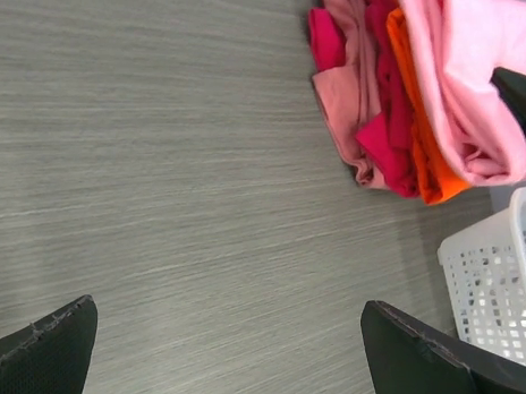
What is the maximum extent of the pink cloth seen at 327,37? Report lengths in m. 0.055
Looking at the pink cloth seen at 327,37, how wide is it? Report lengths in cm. 3.2
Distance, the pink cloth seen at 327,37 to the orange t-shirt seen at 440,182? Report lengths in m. 0.177
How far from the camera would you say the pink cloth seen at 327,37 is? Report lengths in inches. 16.9
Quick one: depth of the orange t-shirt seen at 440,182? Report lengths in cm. 39.8
